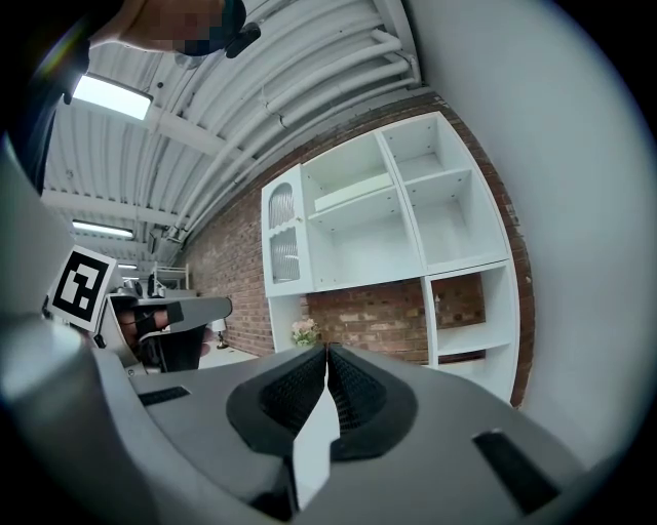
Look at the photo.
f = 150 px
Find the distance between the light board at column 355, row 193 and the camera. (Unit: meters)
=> 0.587 m
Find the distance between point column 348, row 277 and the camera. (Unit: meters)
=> 0.813 m
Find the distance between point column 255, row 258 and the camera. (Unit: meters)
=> 1.349 m
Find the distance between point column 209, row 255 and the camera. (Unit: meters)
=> 1.914 m
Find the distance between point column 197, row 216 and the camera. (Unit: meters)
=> 1.850 m
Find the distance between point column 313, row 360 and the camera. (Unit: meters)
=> 0.094 m
